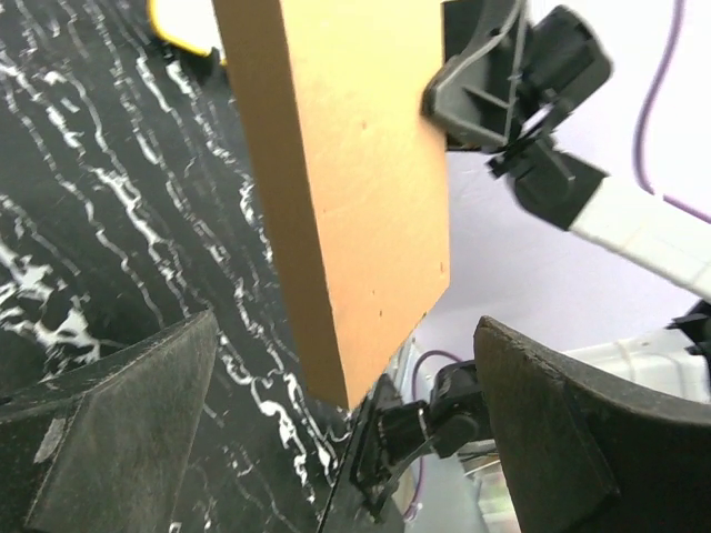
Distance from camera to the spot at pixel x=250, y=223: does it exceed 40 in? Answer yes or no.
No.
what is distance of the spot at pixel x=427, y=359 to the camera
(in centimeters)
81.1 cm.
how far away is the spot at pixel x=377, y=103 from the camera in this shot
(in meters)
0.191 m.
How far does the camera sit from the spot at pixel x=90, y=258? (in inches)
10.5 in.
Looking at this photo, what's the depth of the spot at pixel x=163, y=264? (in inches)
12.6 in.
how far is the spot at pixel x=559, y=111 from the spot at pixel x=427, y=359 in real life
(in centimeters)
55.3 cm.
